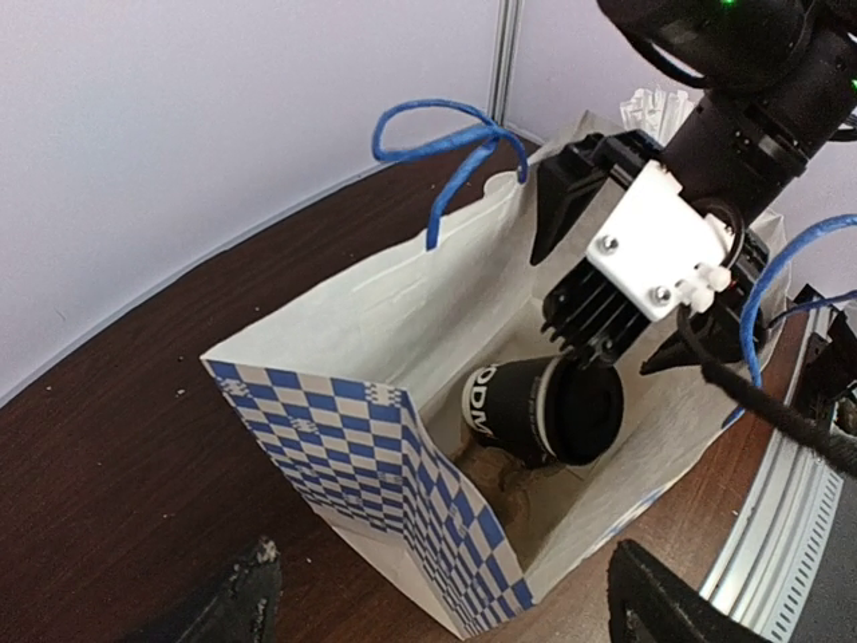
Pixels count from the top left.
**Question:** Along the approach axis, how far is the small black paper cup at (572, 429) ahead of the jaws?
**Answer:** About 18.1 centimetres.

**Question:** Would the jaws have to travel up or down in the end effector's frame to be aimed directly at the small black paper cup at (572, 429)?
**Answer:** Down.

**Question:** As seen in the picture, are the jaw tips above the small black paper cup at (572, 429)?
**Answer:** No.

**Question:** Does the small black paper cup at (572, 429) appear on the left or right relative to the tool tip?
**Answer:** Right.

